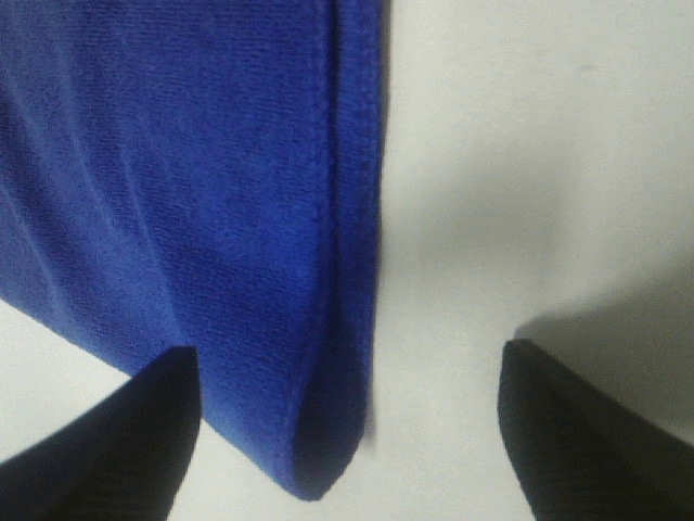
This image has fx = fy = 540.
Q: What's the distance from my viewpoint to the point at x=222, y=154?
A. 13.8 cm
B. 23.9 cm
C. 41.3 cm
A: A. 13.8 cm
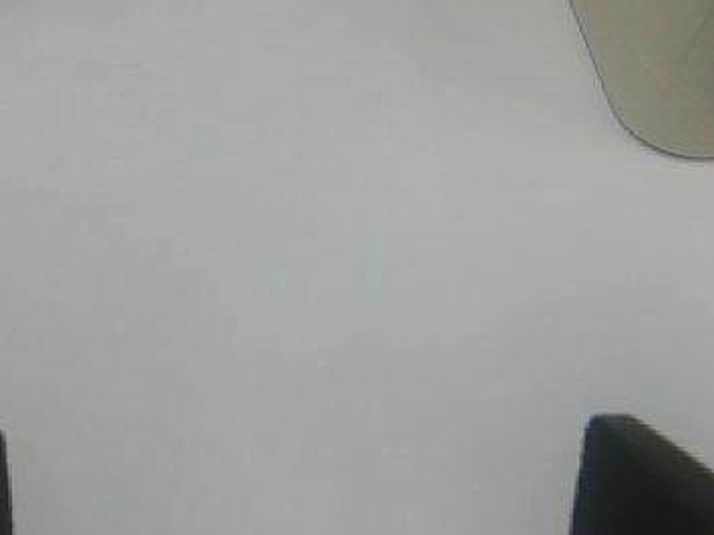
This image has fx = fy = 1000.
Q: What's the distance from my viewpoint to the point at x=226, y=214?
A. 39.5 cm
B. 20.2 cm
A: A. 39.5 cm
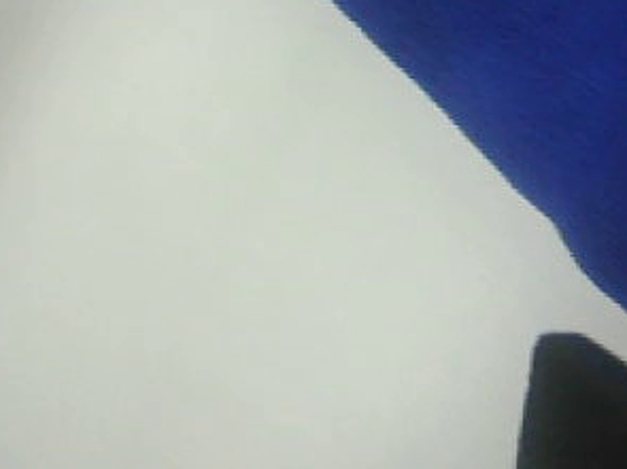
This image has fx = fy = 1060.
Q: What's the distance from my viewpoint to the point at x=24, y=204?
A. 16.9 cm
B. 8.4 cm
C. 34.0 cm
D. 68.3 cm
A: C. 34.0 cm
